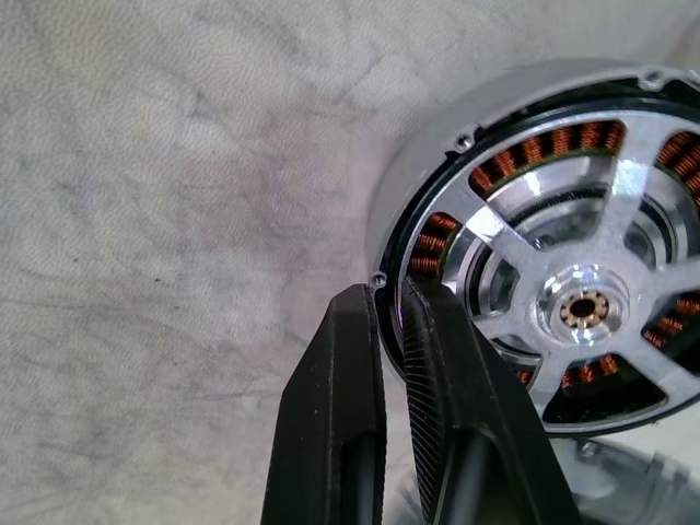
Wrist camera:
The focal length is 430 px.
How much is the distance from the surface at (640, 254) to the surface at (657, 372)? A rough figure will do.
3 centimeters

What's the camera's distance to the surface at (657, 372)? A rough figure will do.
11 centimeters

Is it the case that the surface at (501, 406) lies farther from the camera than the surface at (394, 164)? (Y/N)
N

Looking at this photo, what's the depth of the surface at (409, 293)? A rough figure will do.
9 centimeters

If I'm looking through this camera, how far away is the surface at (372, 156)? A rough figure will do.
11 centimeters

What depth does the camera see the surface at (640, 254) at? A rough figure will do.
10 centimeters

